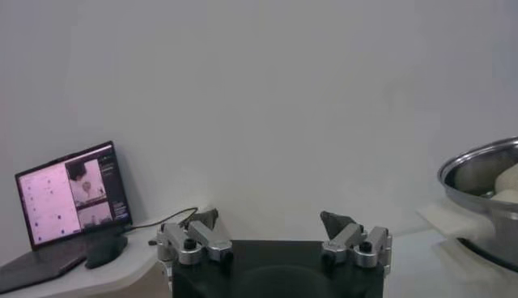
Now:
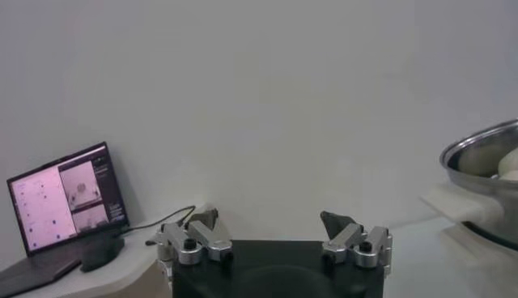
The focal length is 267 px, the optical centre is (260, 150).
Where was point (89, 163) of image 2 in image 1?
[95, 161]
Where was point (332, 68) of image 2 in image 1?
[336, 77]
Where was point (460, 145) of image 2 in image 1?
[457, 161]
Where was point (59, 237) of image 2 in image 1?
[63, 232]
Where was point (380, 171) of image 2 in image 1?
[381, 180]
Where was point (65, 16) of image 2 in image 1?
[78, 17]
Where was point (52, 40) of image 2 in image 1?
[63, 40]
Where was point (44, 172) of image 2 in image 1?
[51, 168]
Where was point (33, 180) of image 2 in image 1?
[40, 176]
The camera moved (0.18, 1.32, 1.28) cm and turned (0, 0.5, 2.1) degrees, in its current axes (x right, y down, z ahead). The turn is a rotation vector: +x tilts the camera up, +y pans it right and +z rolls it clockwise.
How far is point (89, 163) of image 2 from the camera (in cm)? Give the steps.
Same point in image 1: (95, 161)
Lens distortion: small
With the camera's turn undone = (95, 161) rotated by (0, -0.5, -2.1) degrees = (92, 167)
Disparity in y = 167 - 163 = 4 px, too small to triangulate
Depth ~ 76.5 cm
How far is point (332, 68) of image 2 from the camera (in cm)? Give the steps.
Same point in image 1: (336, 77)
Lens distortion: small
With the camera's turn undone = (336, 77) rotated by (0, -0.5, -2.1) degrees = (331, 74)
Disparity in y = 74 - 68 = 6 px, too small to triangulate
Depth ~ 64.1 cm
